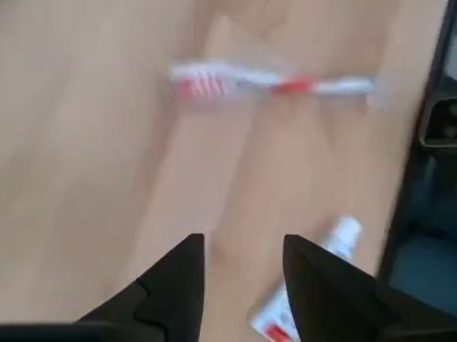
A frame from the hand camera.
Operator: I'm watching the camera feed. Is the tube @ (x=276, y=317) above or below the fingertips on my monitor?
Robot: below
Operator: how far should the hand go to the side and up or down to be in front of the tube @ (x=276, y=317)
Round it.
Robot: right: 3 centimetres; down: 11 centimetres
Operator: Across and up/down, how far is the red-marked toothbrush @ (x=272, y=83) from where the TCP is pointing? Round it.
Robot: right: 3 centimetres; up: 4 centimetres
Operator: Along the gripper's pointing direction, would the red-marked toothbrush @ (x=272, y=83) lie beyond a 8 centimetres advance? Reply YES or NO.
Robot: YES
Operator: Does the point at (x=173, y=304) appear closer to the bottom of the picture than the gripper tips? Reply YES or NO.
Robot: YES
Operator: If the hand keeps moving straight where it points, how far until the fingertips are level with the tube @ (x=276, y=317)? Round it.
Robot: around 10 centimetres
